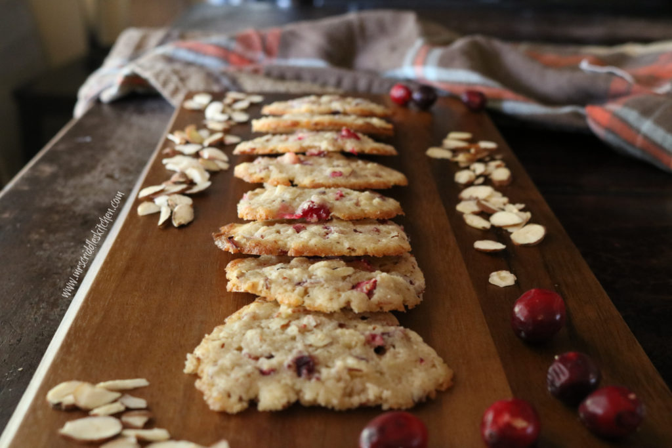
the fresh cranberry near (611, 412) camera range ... 247 millimeters
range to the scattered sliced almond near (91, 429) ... 243 millimeters
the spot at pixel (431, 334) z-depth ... 284 millimeters
